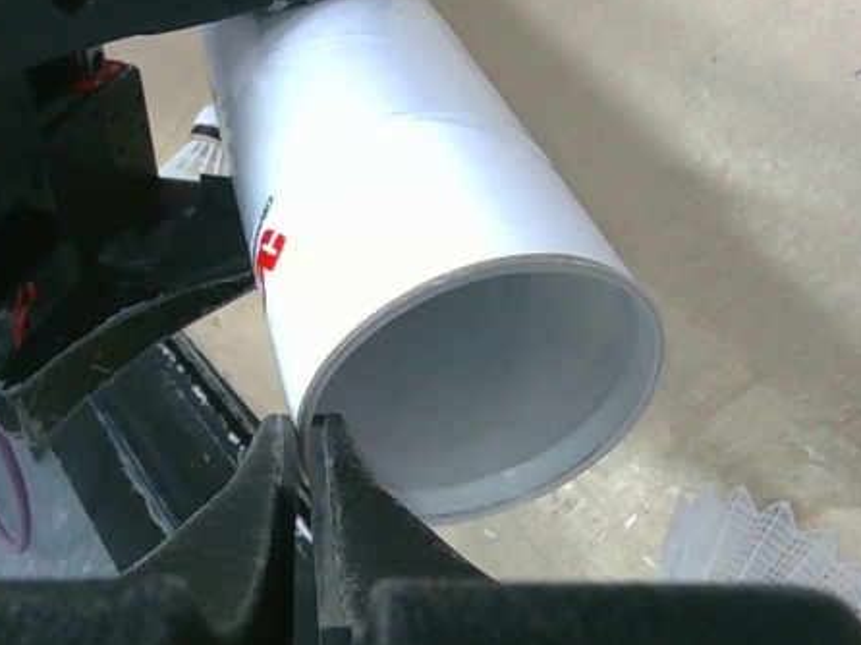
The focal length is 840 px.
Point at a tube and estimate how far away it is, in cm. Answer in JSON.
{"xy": [466, 329], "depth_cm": 17.3}
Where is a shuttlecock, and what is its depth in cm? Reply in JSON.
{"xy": [734, 541], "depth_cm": 24.1}
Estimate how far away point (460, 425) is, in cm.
17.0
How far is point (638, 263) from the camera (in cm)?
27.2
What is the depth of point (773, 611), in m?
0.03
